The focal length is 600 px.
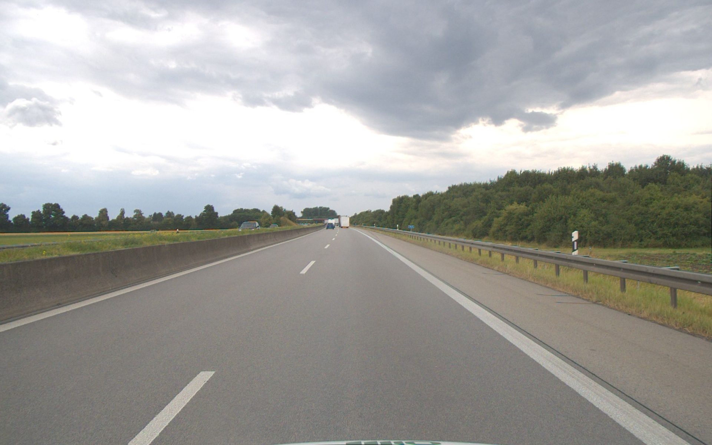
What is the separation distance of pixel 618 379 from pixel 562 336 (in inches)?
91.6

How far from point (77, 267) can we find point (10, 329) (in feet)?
11.9

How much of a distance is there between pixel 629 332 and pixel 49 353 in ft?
25.1

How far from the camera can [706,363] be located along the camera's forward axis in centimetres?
676

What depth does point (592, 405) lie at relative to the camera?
5.09 metres

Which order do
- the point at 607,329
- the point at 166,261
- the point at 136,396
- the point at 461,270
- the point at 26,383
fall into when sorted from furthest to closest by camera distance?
the point at 461,270
the point at 166,261
the point at 607,329
the point at 26,383
the point at 136,396

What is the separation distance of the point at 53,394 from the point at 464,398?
3.75 metres

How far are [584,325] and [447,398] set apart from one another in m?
4.54

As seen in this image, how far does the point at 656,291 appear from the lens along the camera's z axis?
1246 cm

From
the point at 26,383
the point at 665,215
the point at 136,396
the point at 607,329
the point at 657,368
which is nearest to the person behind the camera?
the point at 136,396

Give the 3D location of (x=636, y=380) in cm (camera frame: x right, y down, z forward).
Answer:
(269, 151, 587)

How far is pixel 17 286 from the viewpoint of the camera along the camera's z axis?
10.0 m

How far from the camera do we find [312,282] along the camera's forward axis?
15.7 meters

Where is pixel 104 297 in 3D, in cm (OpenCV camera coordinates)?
(-540, 156, 1254)

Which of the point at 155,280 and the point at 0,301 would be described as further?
the point at 155,280

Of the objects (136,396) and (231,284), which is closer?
(136,396)

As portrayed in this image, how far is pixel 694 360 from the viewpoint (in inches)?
266

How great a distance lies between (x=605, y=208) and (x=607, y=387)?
70.0 metres

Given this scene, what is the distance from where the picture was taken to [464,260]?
82.3ft

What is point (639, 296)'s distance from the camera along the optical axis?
11.3 m

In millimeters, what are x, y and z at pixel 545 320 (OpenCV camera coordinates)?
(2901, 1533, 9475)

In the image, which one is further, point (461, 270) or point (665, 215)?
point (665, 215)

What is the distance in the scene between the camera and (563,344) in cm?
773
